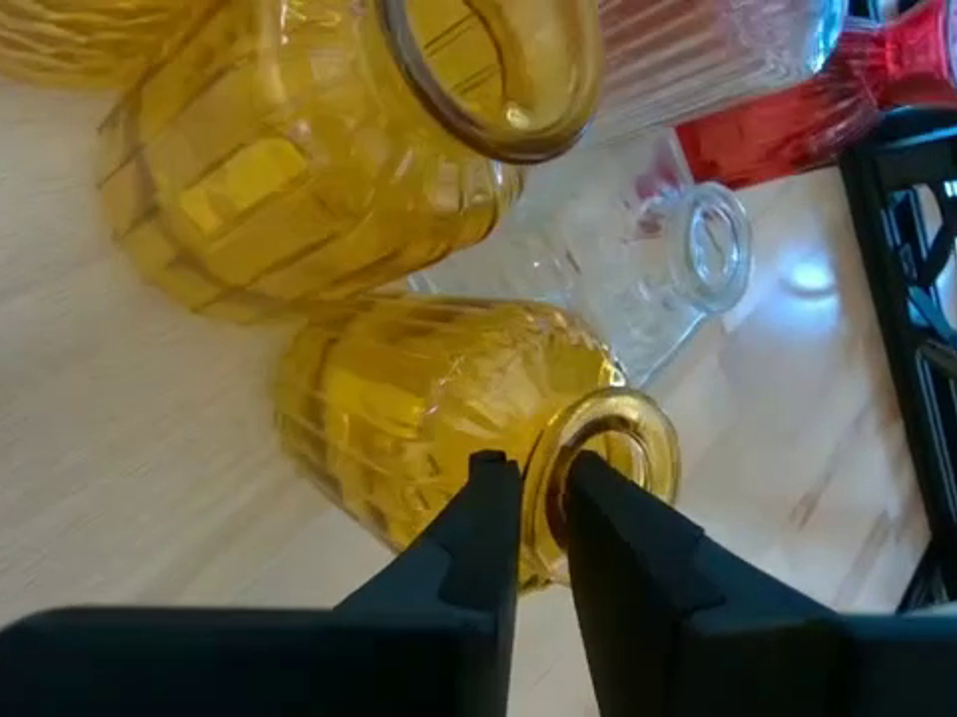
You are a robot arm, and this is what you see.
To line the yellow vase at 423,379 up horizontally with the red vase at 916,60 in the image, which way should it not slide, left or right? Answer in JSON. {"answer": "left"}
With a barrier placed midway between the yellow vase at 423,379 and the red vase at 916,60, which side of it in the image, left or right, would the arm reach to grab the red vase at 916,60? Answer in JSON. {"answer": "right"}
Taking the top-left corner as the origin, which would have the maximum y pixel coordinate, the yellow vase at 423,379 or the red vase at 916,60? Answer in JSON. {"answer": "the yellow vase"}
